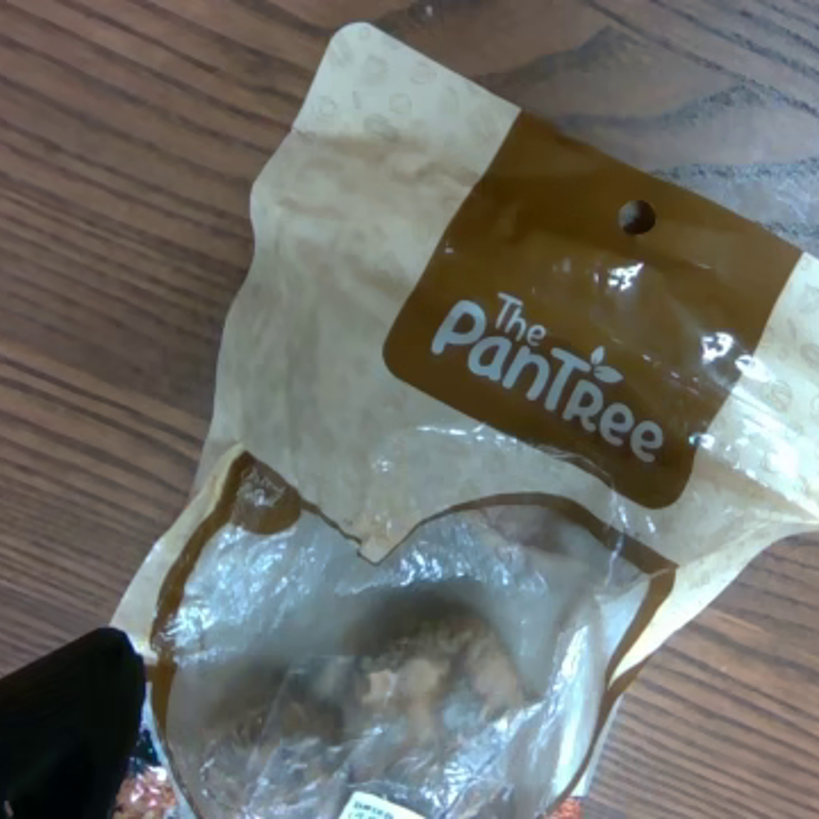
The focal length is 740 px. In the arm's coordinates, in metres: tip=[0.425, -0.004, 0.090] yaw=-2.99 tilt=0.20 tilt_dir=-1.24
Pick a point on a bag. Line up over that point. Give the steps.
Bag: at (565, 390)
Going straight down, the gripper lands at: (526, 487)
Offset right in the picture ~ 0.008 m
Offset up in the picture ~ 0.022 m
Picture right, in the arm's axes = (cos(yaw), sin(yaw)) = (cos(-2.99), sin(-2.99)) = (-0.989, -0.151)
Picture up, in the arm's axes = (-sin(yaw), cos(yaw)) = (0.151, -0.989)
Move = offset right * picture right + offset up * picture up = 0.008 * (-0.989, -0.151) + 0.022 * (0.151, -0.989) = (-0.005, -0.023) m
Target = tip + move = (0.425, -0.004) + (-0.005, -0.023) = (0.420, -0.027) m
Distance to move = sqrt((-0.005)**2 + (-0.023)**2) = 0.024 m
Lined up to begin with (within 0.02 m)? 0.024 >= 0.02, so no
